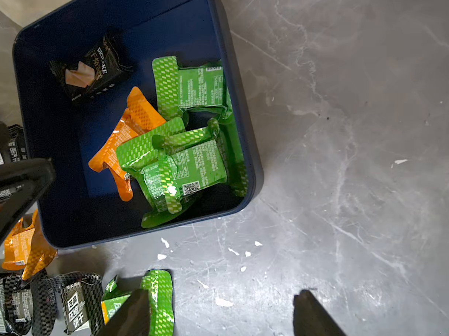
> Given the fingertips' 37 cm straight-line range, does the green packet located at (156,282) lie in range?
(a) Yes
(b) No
a
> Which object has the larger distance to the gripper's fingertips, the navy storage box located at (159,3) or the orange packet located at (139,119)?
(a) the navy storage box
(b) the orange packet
a
